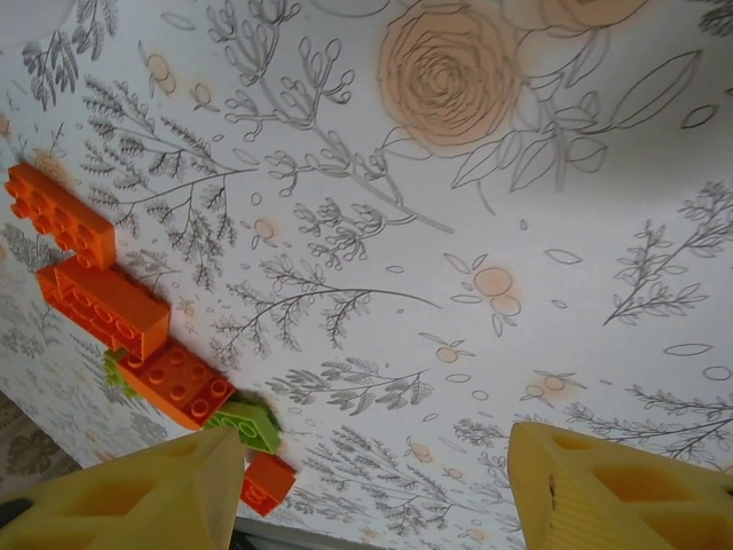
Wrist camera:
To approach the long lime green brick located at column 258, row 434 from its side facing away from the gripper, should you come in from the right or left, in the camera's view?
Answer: left
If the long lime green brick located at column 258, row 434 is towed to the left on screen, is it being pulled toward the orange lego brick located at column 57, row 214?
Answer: yes
